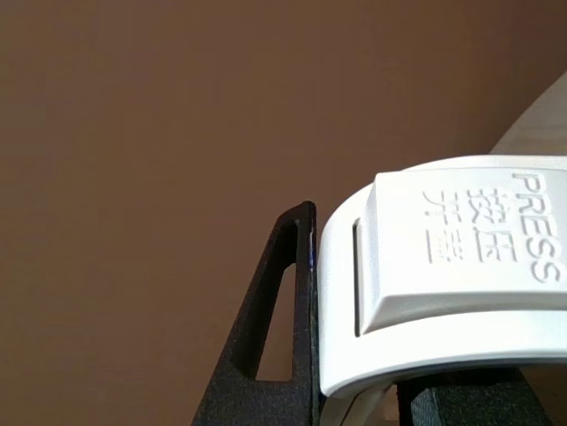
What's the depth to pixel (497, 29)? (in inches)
20.0 in.
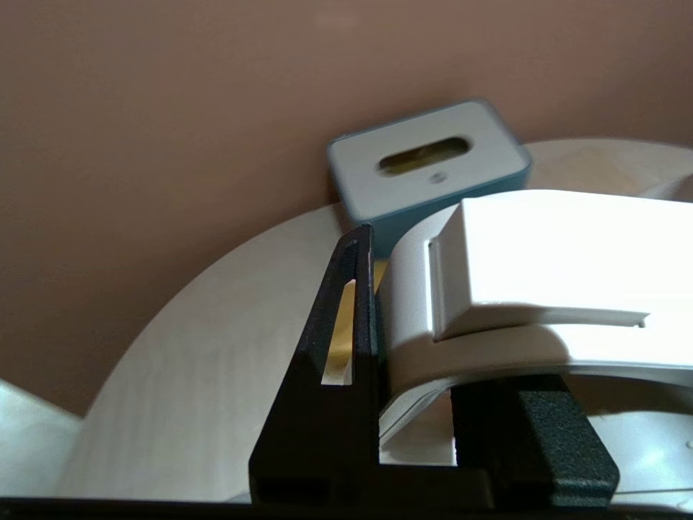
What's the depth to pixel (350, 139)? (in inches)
17.7 in.
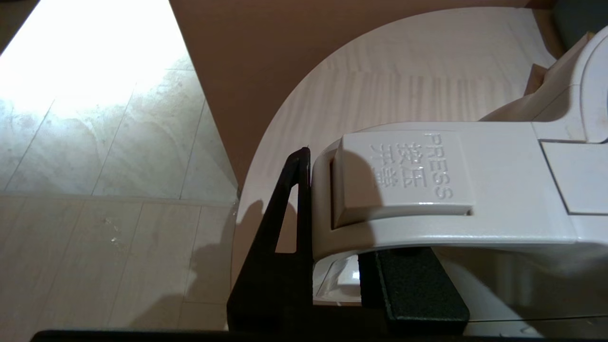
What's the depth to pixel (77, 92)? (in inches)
52.3 in.
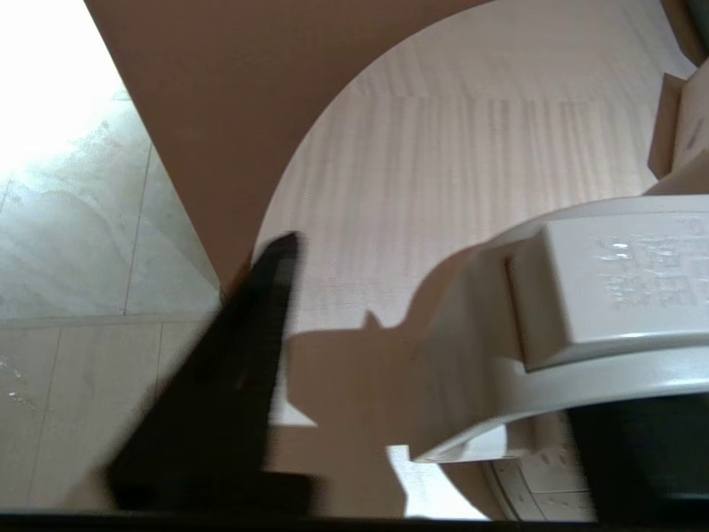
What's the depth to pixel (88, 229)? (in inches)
45.8 in.
